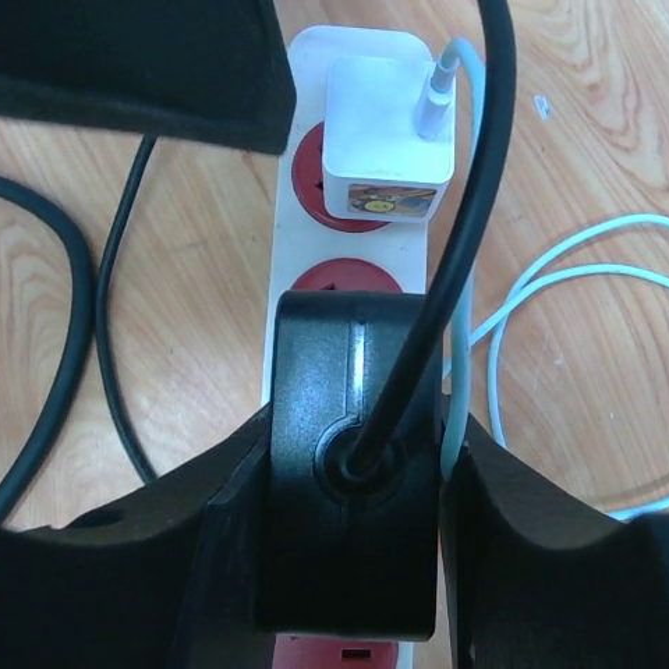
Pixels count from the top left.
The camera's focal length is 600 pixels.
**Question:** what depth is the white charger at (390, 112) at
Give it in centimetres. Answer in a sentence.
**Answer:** In this image, the depth of the white charger at (390, 112) is roughly 14cm.

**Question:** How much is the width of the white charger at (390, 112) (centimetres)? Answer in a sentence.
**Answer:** To grasp the white charger at (390, 112), the gripper must open about 3cm.

